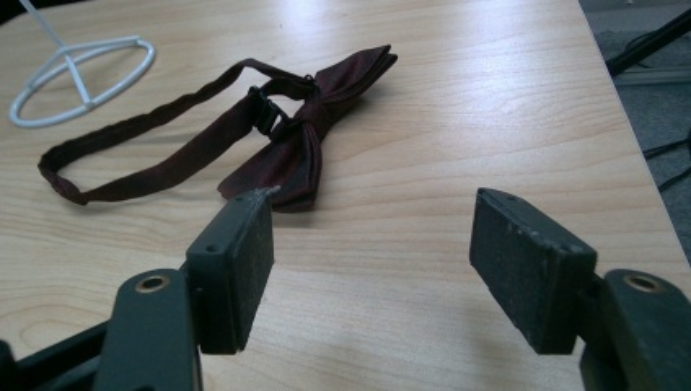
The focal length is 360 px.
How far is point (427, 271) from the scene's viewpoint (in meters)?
0.136

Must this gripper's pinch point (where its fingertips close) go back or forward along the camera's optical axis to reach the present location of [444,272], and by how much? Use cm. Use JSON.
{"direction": "forward", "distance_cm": 2.1}

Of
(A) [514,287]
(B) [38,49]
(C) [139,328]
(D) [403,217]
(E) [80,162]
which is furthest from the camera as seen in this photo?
(B) [38,49]

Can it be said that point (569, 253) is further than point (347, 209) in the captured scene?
No

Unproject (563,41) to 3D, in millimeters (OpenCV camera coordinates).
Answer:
(129, -91, 208)

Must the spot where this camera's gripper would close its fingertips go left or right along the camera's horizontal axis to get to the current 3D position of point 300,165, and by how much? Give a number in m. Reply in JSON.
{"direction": "left", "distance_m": 0.031}

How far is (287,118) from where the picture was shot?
0.585ft

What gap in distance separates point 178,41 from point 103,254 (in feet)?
0.829

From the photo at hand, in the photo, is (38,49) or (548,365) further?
(38,49)

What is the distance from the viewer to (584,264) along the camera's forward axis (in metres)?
0.066

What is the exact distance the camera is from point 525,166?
0.156 metres

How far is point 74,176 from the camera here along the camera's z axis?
23.2 cm

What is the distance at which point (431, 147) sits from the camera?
177 mm

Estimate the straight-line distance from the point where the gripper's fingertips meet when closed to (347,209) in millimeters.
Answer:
52

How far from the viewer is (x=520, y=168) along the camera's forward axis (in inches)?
6.16

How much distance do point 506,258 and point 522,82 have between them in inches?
5.78

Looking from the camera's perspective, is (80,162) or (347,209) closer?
(347,209)

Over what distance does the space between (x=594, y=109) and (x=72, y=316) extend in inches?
10.30

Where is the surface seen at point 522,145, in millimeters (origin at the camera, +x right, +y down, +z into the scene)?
(83, -23, 164)

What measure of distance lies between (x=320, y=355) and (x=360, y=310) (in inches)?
0.84

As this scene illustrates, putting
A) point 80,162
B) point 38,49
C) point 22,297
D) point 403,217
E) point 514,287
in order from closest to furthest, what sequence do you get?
1. point 514,287
2. point 403,217
3. point 22,297
4. point 80,162
5. point 38,49

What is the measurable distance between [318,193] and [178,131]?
0.415 ft

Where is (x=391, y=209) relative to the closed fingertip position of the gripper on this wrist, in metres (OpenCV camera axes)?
(0.012, 0.000, 0.046)

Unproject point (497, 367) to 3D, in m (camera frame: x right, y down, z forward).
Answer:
(0.048, 0.054, 0.110)

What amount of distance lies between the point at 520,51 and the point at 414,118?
8.2 cm

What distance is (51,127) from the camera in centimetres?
28.5

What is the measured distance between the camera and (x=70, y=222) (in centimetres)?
20.3
